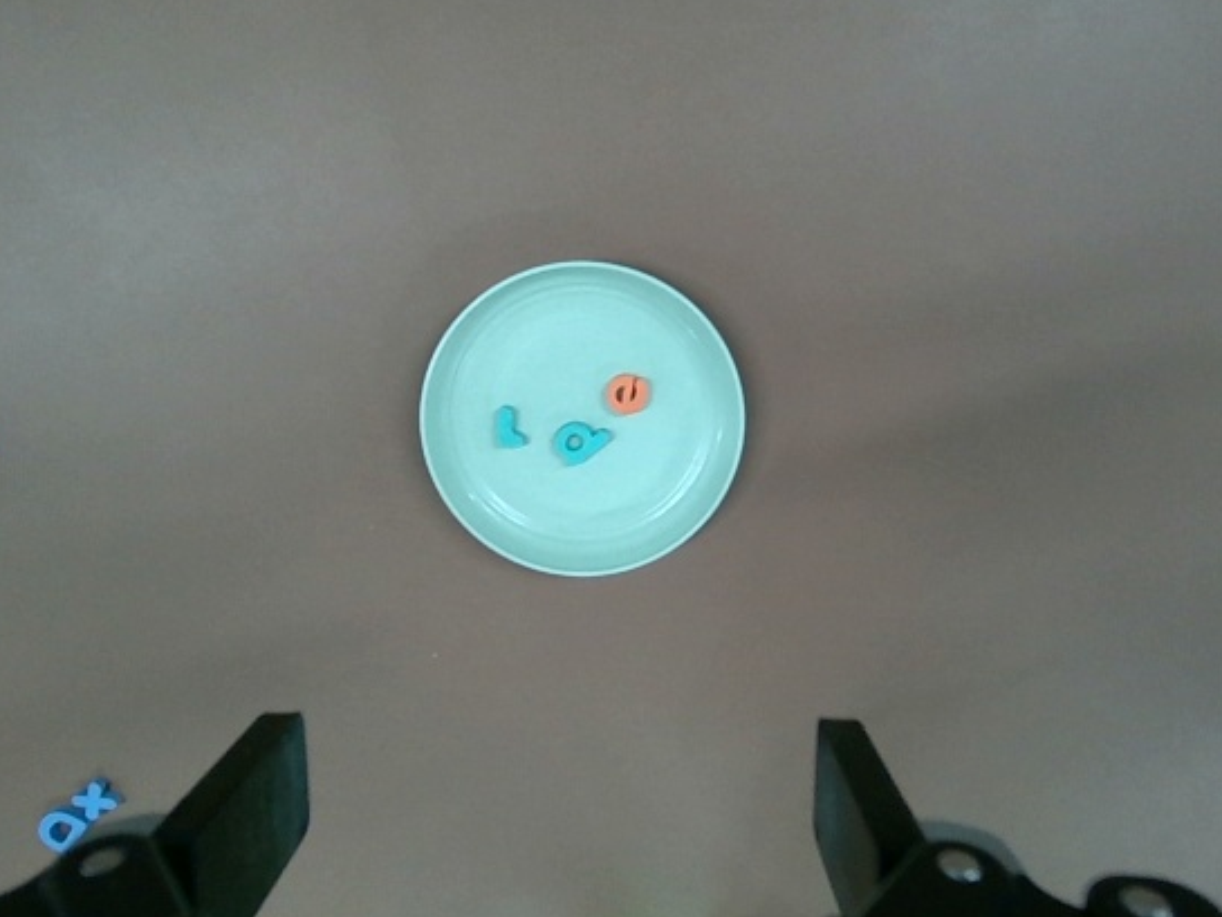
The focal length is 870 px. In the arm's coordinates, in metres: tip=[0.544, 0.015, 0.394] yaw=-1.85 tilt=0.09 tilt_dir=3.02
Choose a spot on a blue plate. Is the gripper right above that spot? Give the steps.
Blue plate: at (579, 480)
Spot straight below the gripper: (594, 390)
Error right in the picture ≈ -0.010 m
Error up in the picture ≈ -0.059 m
Picture right, in the arm's axes = (cos(yaw), sin(yaw)) = (cos(-1.85), sin(-1.85)) = (-0.276, -0.961)
Picture up, in the arm's axes = (-sin(yaw), cos(yaw)) = (0.961, -0.276)
Move = error right · picture right + error up · picture up = -0.010 · (-0.276, -0.961) + (-0.059) · (0.961, -0.276) = (-0.054, 0.026) m
Goal = tip + move = (0.544, 0.015) + (-0.054, 0.026) = (0.490, 0.041) m
Length of the move = √((-0.054)² + 0.026²) = 0.060 m
Lined up (within 0.02 m)? 0.060 ≥ 0.02, so no
